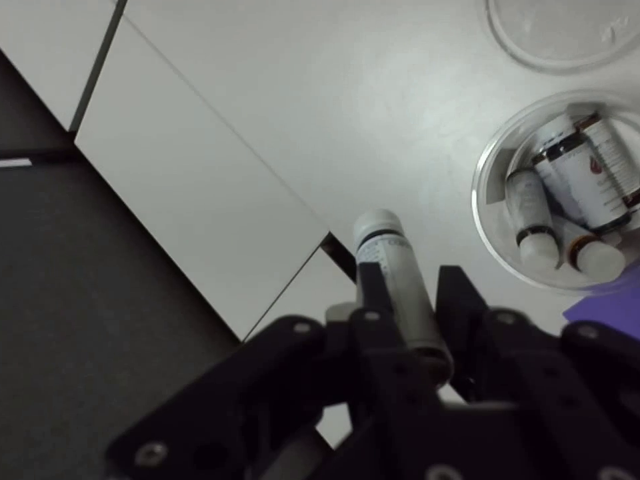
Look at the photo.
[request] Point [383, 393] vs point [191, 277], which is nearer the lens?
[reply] I'd say point [383, 393].
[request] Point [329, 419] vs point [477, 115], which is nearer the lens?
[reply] I'd say point [477, 115].
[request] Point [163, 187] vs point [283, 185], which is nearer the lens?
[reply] I'd say point [283, 185].
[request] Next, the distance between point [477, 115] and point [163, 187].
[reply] That's roughly 14.0 inches.
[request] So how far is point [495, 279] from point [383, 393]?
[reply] roughly 12.9 inches
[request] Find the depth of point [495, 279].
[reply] Estimated at 15.4 inches.
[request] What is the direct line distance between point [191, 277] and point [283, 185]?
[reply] Best guess: 6.9 inches.
